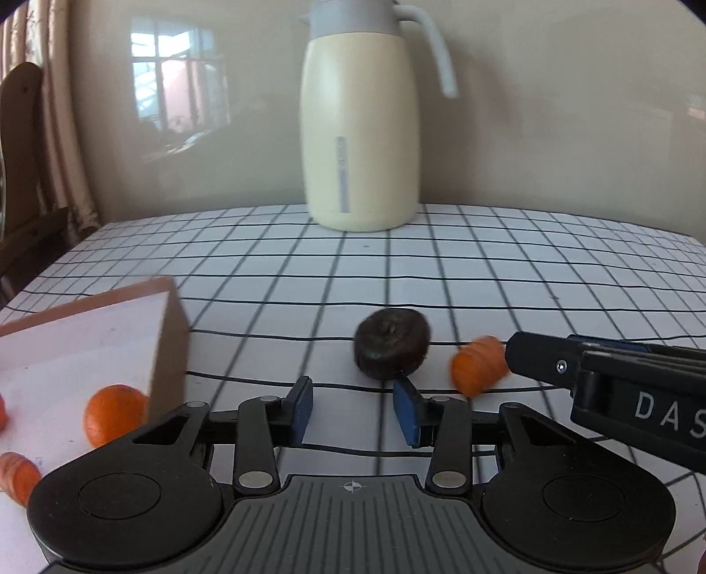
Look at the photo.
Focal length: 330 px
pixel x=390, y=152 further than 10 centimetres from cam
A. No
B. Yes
B
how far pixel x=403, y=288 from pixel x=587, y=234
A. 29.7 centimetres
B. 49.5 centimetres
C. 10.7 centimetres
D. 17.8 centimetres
A
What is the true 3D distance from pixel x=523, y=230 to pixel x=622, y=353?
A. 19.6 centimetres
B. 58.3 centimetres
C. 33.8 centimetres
C
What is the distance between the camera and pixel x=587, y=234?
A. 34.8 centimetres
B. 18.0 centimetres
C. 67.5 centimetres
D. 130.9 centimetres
A
